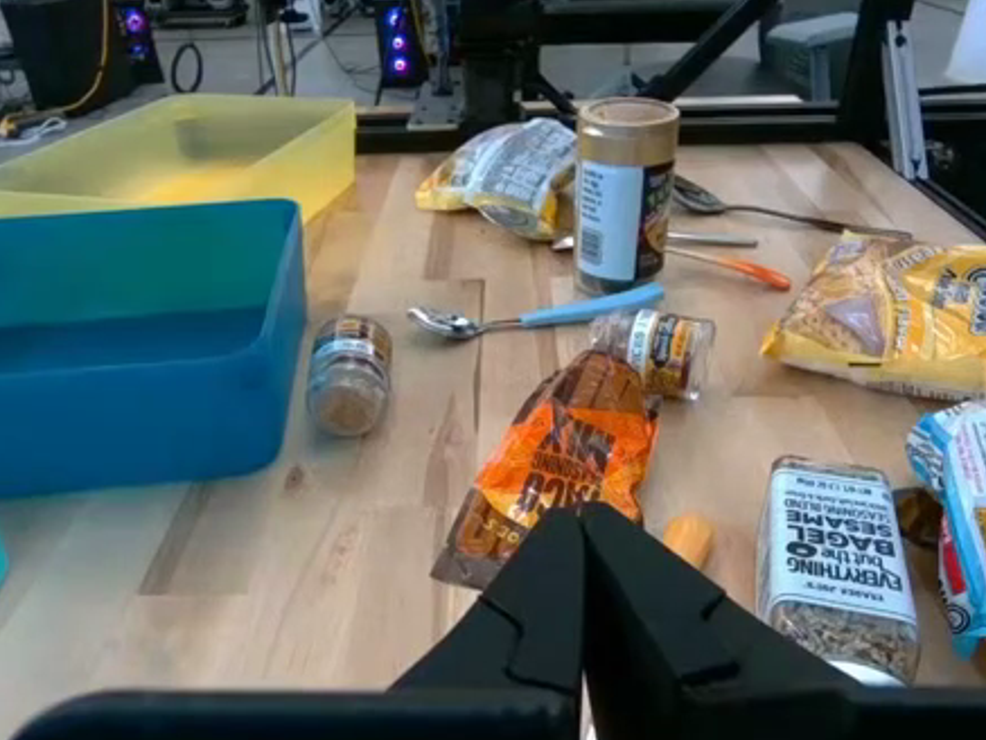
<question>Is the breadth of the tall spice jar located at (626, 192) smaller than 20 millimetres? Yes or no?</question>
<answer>No</answer>
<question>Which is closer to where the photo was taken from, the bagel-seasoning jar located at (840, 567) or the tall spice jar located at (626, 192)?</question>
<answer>bagel-seasoning jar</answer>
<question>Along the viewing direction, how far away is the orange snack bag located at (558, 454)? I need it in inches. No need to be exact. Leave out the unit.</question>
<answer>12</answer>
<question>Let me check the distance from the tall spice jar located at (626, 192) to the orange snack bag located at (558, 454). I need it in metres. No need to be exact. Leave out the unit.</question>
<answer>0.19</answer>
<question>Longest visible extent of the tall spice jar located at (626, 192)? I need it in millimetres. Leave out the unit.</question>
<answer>112</answer>
